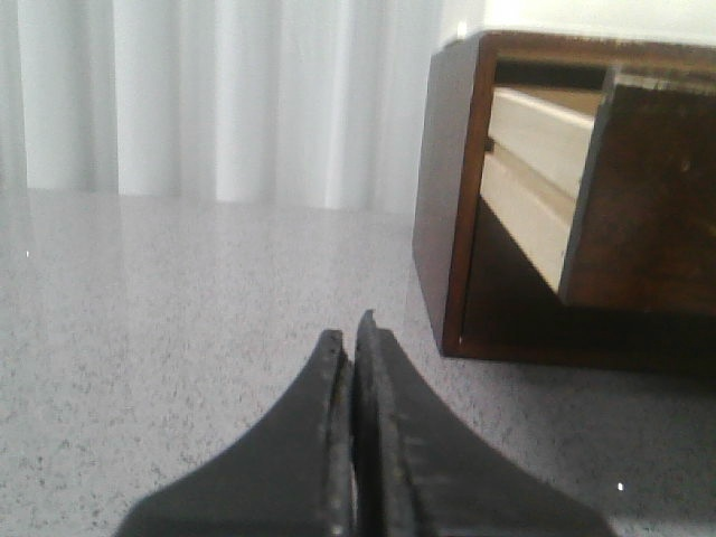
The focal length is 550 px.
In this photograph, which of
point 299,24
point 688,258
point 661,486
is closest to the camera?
point 688,258

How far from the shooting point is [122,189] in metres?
0.80

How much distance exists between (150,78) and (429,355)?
58.5 cm

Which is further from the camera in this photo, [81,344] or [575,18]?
[81,344]

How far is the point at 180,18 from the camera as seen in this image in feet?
2.39

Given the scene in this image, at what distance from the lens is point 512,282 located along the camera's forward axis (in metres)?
0.36

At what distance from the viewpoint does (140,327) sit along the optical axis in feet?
1.30

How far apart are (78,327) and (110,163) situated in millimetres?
473

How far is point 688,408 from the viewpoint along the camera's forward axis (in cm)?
33.8

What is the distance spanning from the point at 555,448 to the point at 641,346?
0.12m

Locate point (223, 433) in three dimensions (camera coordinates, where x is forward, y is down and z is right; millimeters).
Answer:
(285, 98, -70)

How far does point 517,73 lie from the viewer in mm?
328

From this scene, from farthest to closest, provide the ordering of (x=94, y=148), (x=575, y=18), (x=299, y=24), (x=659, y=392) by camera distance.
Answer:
(x=94, y=148), (x=299, y=24), (x=659, y=392), (x=575, y=18)

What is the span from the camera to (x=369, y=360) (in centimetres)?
10.8

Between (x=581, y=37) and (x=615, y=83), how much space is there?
0.559 feet

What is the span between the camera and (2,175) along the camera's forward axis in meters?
0.80

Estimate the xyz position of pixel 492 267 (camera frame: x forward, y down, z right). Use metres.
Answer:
(0.360, 0.016, 0.088)

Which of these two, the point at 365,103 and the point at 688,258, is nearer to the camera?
the point at 688,258

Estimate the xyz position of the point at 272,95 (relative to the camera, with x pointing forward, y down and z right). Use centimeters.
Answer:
(75.8, -20.4, -11.9)

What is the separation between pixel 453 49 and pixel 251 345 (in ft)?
0.87

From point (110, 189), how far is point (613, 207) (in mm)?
775

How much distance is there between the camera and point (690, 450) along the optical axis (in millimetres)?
298
